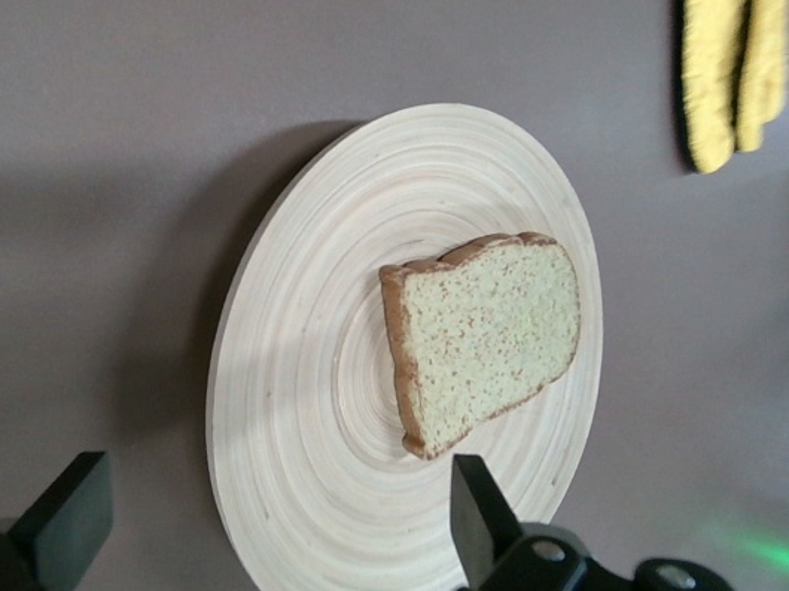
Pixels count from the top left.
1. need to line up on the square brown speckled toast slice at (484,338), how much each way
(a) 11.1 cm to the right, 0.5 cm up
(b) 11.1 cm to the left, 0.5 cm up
a
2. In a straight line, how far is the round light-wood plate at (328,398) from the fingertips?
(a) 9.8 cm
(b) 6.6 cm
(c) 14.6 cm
c
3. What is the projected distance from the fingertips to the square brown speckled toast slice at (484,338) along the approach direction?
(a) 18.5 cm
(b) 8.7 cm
a
